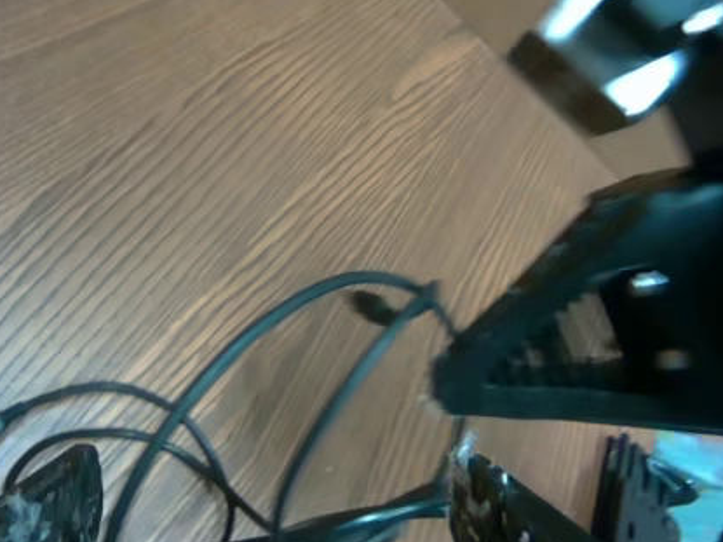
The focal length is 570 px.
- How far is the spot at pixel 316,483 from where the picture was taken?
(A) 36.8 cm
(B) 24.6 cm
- A
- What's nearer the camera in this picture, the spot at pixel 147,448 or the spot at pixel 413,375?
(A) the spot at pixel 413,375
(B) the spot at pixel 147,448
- B
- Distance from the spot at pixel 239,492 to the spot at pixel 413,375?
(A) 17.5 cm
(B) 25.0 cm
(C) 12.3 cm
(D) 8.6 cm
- A
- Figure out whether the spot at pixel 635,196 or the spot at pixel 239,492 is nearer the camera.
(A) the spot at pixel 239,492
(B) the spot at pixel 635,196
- B
